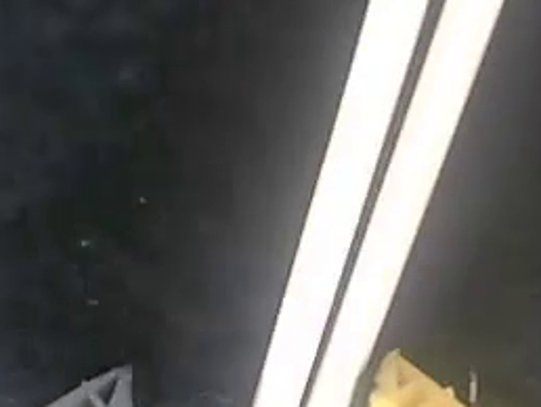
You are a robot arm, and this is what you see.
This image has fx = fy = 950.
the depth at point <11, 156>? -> 120 mm
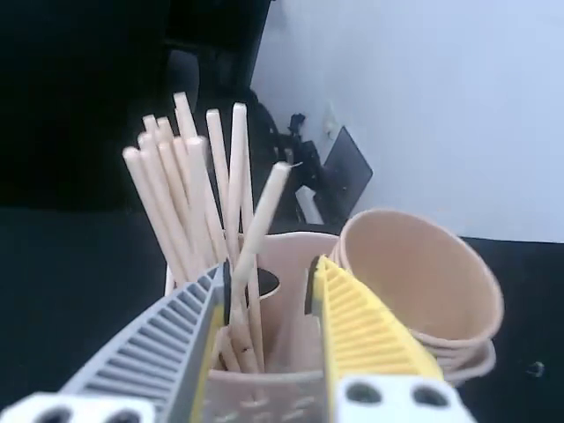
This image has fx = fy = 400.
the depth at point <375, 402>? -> 74 mm
